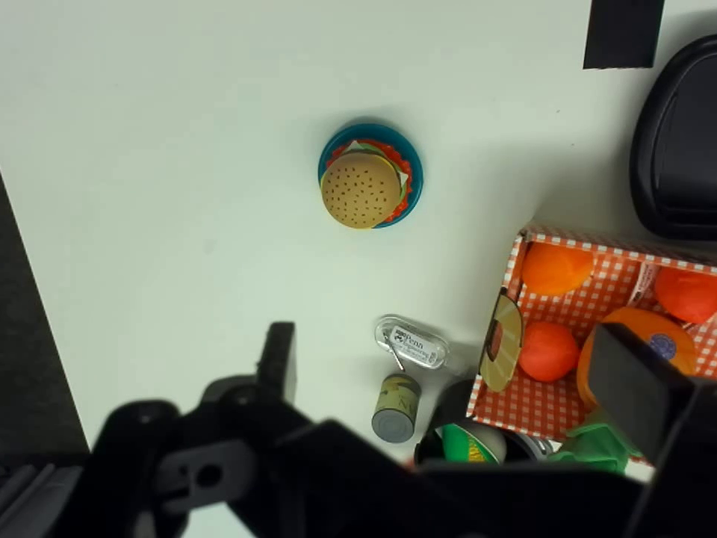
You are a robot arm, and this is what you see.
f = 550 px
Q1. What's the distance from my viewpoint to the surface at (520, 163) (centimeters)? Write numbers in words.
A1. Forty-eight centimetres

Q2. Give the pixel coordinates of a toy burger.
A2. (364, 191)

